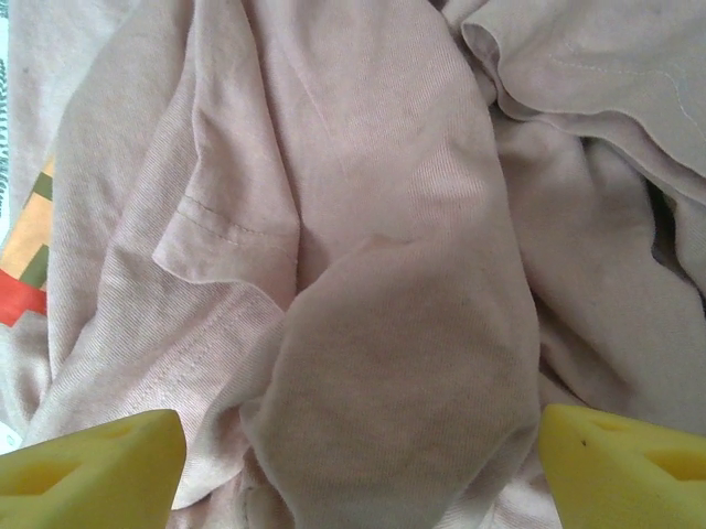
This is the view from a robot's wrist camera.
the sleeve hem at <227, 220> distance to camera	14.3 centimetres
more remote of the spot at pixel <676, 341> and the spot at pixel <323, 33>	the spot at pixel <323, 33>
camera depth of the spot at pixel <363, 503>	9.2 centimetres
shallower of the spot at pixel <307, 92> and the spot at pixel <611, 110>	the spot at pixel <611, 110>
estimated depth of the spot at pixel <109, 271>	13.7 centimetres
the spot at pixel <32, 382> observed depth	13.8 centimetres
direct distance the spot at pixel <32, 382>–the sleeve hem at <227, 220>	8.2 centimetres
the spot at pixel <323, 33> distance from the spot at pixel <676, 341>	14.7 centimetres
